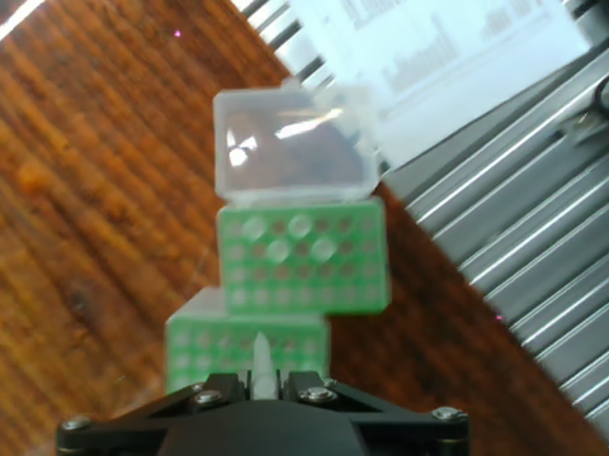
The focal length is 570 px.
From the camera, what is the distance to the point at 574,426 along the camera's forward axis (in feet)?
1.940

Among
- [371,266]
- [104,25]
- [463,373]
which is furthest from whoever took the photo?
[463,373]

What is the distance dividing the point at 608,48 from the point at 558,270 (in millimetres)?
214

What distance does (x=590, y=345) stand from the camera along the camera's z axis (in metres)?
0.585

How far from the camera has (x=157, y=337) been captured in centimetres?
58.2

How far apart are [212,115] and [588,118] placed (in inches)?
13.95

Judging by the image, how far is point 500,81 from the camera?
1.818 ft

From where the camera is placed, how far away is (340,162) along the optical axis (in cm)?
56.1

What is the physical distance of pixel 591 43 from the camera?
1.810 ft

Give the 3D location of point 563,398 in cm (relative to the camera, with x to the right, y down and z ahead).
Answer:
(25.7, 16.9, 58.9)

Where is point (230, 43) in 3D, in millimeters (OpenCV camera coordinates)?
(-72, -178, 550)

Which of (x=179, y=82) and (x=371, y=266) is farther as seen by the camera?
(x=179, y=82)

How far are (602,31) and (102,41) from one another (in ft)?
1.557

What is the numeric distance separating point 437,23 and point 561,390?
38.0cm

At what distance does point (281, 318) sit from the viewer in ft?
1.479

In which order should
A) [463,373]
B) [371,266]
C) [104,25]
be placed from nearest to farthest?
[371,266]
[104,25]
[463,373]

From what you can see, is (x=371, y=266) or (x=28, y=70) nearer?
(x=371, y=266)

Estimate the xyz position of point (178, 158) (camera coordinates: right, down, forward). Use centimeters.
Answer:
(-12.5, -6.9, 56.3)

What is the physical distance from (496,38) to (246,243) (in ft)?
1.037

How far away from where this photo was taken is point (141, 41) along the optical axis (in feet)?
1.805

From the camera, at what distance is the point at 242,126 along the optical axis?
1.654ft

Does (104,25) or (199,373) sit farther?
(104,25)

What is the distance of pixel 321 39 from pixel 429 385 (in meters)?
0.358
